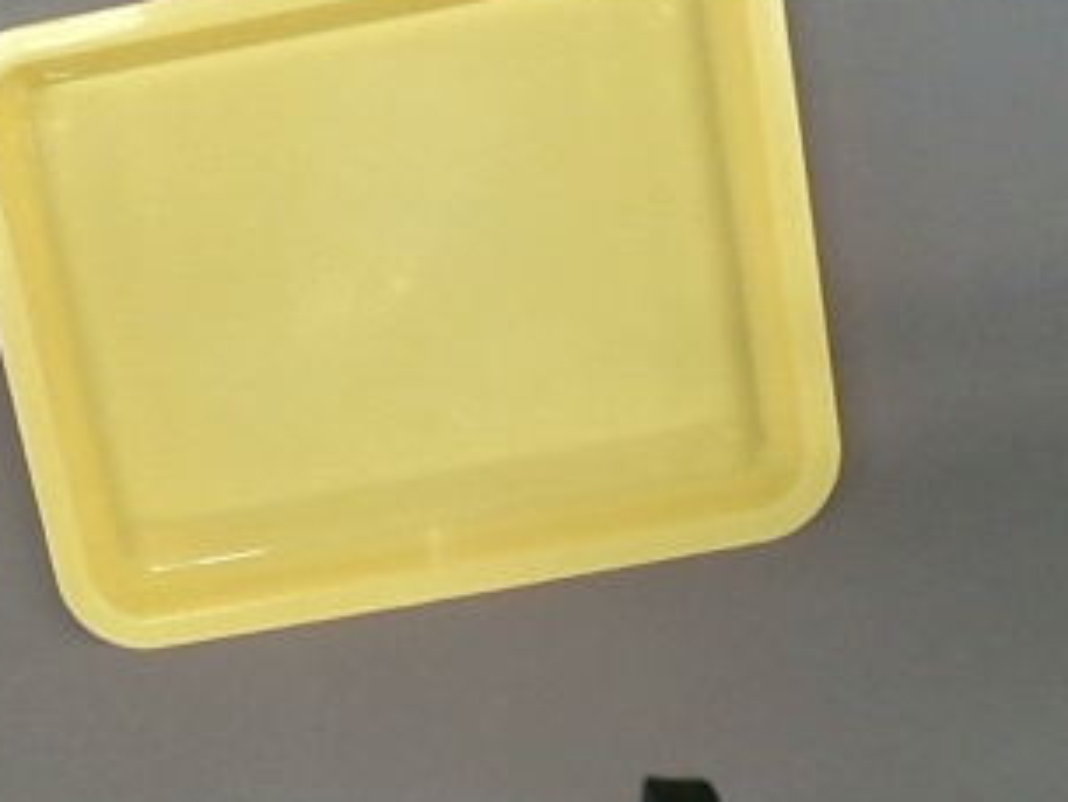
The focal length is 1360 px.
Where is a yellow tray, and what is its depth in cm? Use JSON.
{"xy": [397, 267], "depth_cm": 57.7}
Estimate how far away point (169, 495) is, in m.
0.595
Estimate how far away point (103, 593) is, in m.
0.576
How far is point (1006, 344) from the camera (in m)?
0.579
